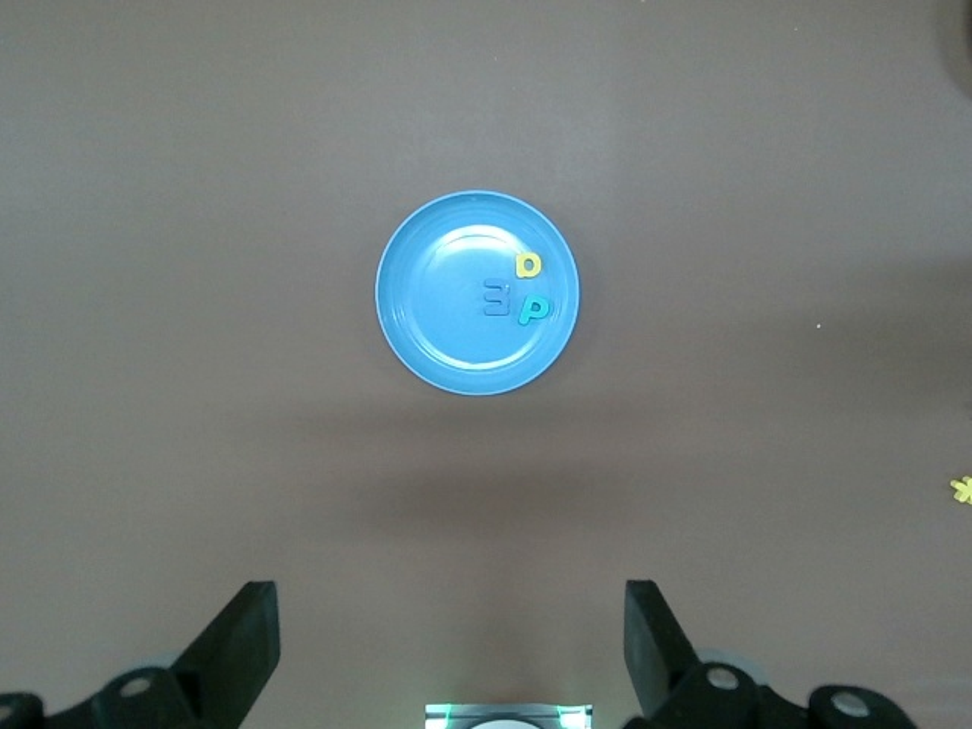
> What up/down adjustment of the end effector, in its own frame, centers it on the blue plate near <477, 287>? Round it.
up: 11 centimeters
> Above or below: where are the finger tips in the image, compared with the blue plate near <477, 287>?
below
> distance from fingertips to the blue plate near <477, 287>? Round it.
44 centimeters
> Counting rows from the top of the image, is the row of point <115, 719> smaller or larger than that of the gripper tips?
larger
